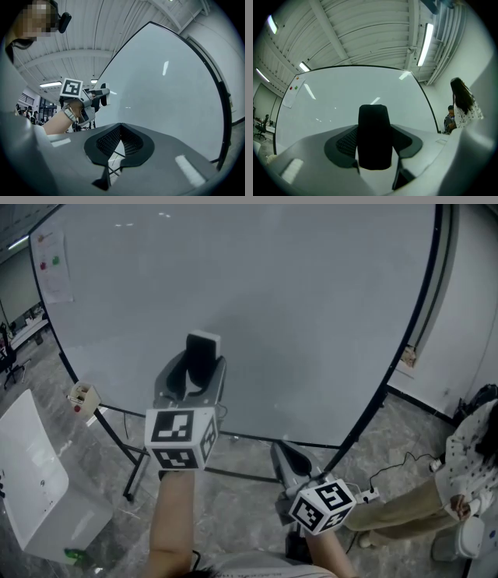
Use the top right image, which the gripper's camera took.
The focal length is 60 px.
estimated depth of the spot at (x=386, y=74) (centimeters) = 33.9
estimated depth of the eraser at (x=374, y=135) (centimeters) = 9.0
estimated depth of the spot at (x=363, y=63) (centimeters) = 135.9
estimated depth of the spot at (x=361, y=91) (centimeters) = 25.4
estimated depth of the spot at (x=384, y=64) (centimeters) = 143.6
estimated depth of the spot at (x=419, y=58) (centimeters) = 102.9
